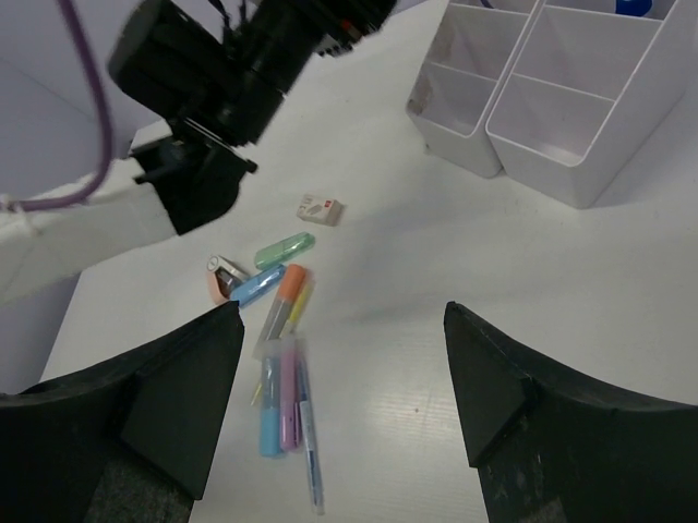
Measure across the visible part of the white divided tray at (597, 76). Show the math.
Actual size ≈ 13.1 cm
Edges: (522, 50), (663, 116)
Apparent size = √((663 − 522)² + (116 − 50)²) = 156 px
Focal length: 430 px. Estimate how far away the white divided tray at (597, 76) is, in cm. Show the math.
Depth = focal length × actual size / apparent size = 430 × 13.1 / 156 = 36.1 cm
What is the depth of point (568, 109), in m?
0.34
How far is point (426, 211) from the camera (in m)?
0.46
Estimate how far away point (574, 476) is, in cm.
6.1
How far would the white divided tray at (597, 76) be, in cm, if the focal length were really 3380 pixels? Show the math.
Depth = focal length × actual size / apparent size = 3380 × 13.1 / 156 = 283.8 cm
